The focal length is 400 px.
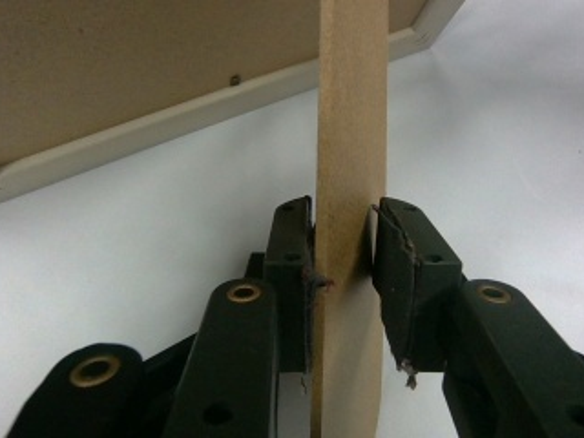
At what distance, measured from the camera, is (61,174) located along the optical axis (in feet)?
0.613

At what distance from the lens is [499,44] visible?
23.3 cm

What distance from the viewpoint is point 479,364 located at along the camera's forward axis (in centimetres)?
6.1

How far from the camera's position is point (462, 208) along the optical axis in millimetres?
175

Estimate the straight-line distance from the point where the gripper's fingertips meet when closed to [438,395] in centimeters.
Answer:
8.4

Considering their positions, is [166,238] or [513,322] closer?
[513,322]

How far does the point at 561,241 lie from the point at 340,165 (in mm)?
135

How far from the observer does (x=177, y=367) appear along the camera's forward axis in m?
0.070

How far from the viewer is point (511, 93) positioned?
0.694 ft

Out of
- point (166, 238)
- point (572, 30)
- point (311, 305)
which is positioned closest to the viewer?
point (311, 305)

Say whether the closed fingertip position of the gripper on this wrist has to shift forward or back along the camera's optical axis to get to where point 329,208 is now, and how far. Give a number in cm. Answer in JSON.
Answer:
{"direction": "back", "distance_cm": 3.0}

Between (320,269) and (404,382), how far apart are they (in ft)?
0.271

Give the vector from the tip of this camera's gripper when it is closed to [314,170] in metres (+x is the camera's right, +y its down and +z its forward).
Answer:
(0.002, -0.018, 0.081)

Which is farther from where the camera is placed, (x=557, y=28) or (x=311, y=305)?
(x=557, y=28)

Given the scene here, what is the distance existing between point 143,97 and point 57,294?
0.287 feet

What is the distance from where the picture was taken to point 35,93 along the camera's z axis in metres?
0.141

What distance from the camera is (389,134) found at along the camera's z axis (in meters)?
0.199

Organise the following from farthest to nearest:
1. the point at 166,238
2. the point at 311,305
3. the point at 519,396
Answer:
1. the point at 166,238
2. the point at 311,305
3. the point at 519,396

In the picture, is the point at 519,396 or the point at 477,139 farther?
the point at 477,139

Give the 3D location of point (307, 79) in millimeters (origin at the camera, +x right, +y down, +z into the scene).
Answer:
(8, -73, 206)

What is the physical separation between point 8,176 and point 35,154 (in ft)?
0.046

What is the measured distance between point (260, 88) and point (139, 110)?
0.057 metres

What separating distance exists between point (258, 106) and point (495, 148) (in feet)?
0.401

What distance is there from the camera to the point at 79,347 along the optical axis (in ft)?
0.494

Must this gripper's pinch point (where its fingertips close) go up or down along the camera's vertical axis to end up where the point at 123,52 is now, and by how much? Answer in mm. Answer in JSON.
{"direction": "up", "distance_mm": 54}

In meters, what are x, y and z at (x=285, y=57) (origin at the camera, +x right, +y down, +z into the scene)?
(-0.003, -0.077, 0.188)

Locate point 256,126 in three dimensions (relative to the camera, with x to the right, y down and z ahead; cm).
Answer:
(-1.8, -4.7, 20.4)
